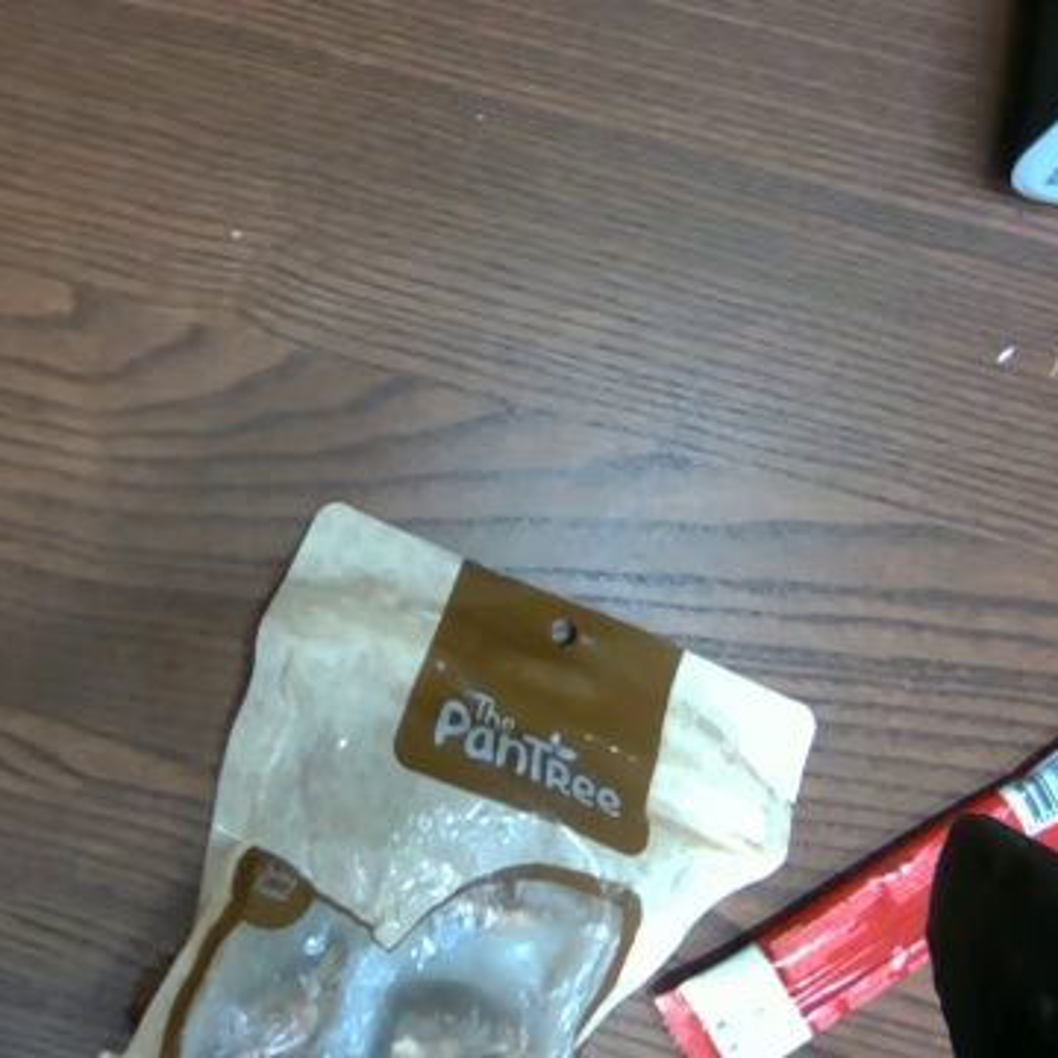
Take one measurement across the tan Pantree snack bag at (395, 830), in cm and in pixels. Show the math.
True size ~ 13.6 cm
Endpoints: (220, 776), (691, 923)
Size in the image = sqrt((691 - 220)**2 + (923 - 776)**2) = 493 px
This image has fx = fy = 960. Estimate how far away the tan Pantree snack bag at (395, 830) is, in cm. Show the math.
Depth = focal length * true size / size in the image = 960 * 13.6 / 493 = 26.5 cm
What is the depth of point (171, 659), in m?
0.28
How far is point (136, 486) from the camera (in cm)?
28.0
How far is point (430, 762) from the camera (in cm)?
24.5
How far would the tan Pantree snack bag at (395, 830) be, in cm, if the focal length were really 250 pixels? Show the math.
Depth = focal length * true size / size in the image = 250 * 13.6 / 493 = 6.9 cm
